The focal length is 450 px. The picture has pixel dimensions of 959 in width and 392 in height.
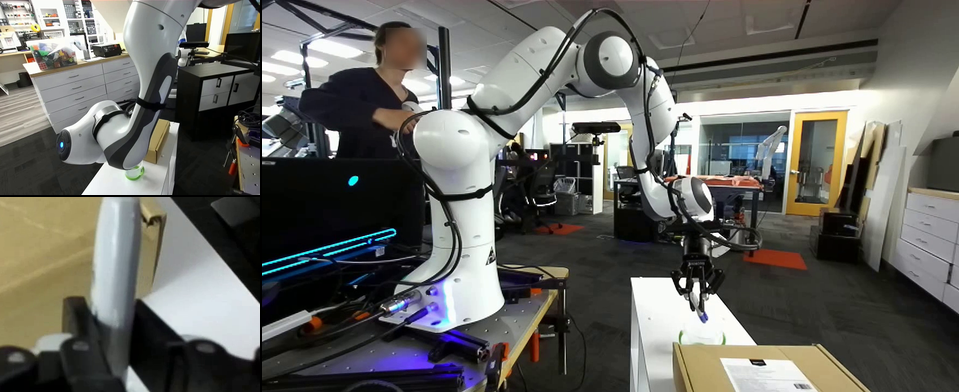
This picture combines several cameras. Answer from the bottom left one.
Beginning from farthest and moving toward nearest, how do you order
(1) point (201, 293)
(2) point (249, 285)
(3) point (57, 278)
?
(2) point (249, 285), (1) point (201, 293), (3) point (57, 278)

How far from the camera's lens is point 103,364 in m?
0.12

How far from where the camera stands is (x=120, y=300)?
0.495ft

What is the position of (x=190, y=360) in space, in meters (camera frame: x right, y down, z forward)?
(0.015, 0.018, 0.129)

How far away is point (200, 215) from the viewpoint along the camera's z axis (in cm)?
110.0

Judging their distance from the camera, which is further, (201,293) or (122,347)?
(201,293)

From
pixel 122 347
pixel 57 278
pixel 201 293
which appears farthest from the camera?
pixel 201 293

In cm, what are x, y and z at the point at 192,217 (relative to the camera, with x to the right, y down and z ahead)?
(13.7, -17.7, 109.7)

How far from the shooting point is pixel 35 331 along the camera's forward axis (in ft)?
0.90

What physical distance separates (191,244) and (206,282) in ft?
0.10

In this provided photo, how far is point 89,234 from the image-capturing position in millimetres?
243

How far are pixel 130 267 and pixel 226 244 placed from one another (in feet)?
3.09

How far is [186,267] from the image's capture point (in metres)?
0.33

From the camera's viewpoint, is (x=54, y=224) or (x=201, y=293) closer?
(x=54, y=224)

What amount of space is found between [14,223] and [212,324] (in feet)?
0.47

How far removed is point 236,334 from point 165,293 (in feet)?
0.17

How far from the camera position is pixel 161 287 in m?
0.32

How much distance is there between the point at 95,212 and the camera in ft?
0.82

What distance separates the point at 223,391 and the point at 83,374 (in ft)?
0.10

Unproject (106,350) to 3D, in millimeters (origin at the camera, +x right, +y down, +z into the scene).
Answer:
(-8, 19, 156)

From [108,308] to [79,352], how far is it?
0.093ft

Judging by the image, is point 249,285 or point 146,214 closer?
point 146,214

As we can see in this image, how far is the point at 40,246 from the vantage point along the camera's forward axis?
0.786 ft
